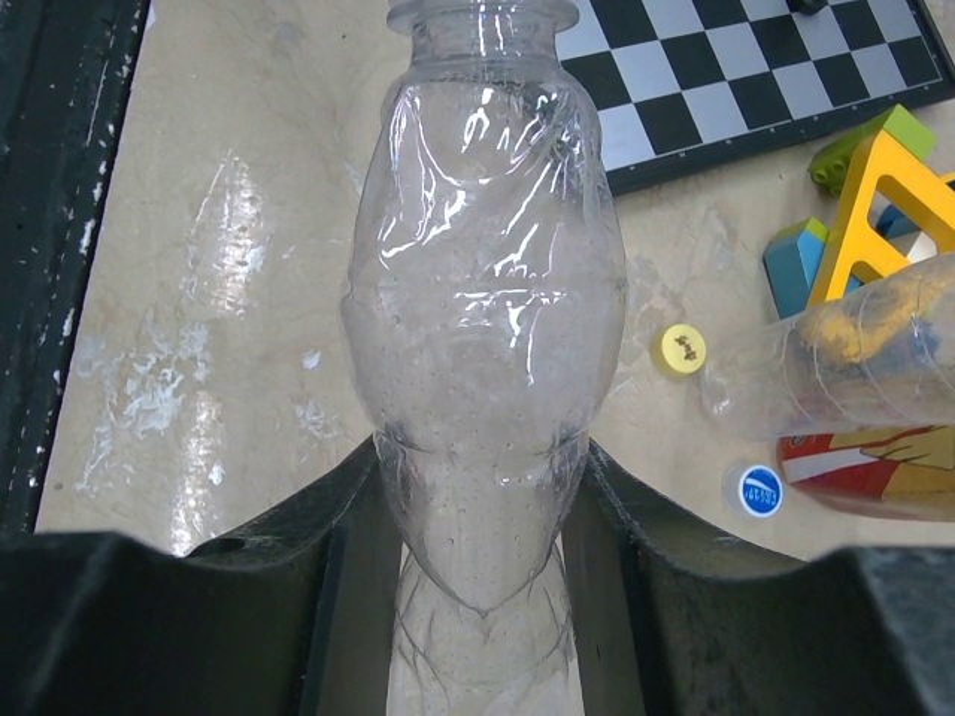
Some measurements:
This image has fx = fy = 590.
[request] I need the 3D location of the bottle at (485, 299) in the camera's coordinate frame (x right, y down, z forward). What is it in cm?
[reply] (-0.1, -1.0, 8.4)
